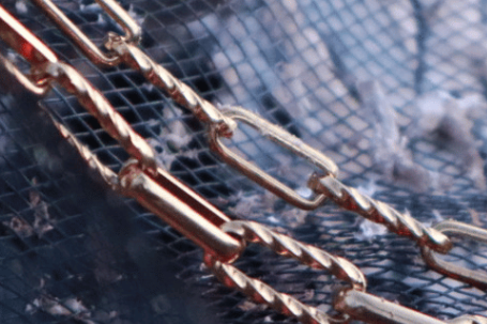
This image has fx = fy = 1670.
[request] the depth at the polished gold link at x=406, y=322? In millimeters, please.
[reply] 159 mm
[request] Q: distance between the textured twisted gold link at x=300, y=251 and the polished gold link at x=406, y=322? In millimeters, please.
[reply] 13 mm
[request] What's the camera's distance to the textured twisted gold link at x=300, y=251? In millimeters, please.
[reply] 162 mm
[request] Under 70 mm from the camera, point x=5, y=40? (Y/N)
[reply] N
